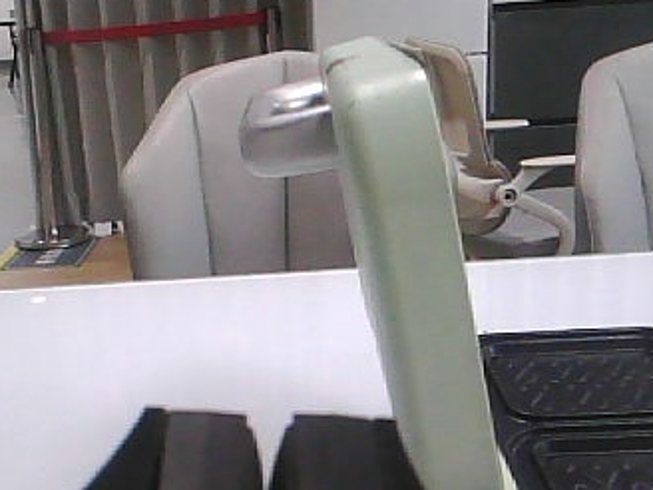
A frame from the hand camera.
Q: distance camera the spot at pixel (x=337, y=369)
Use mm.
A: Seen from the camera, the spot at pixel (x=337, y=369) lies at a depth of 720 mm.
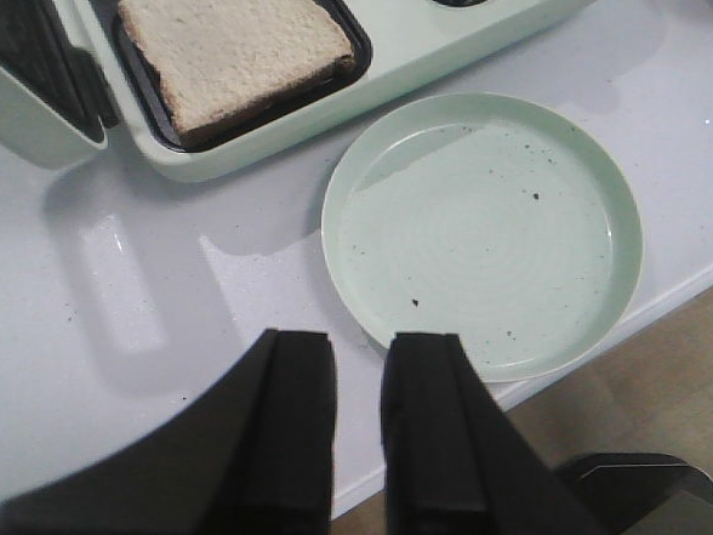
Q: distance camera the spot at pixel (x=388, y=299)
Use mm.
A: Seen from the camera, the spot at pixel (x=388, y=299) lies at a depth of 348 mm.
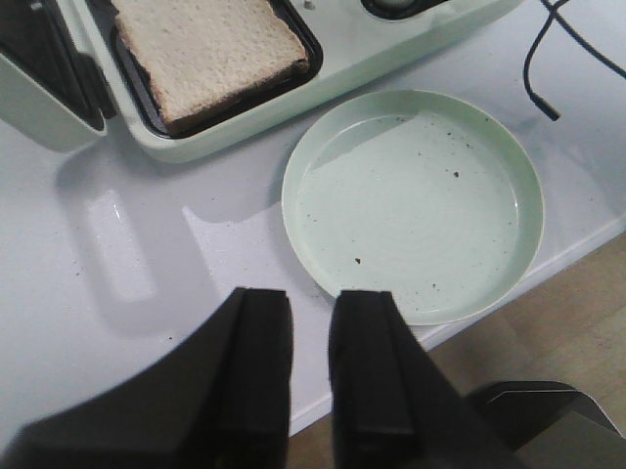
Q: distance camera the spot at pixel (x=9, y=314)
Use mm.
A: Seen from the camera, the spot at pixel (x=9, y=314) lies at a depth of 341 mm.
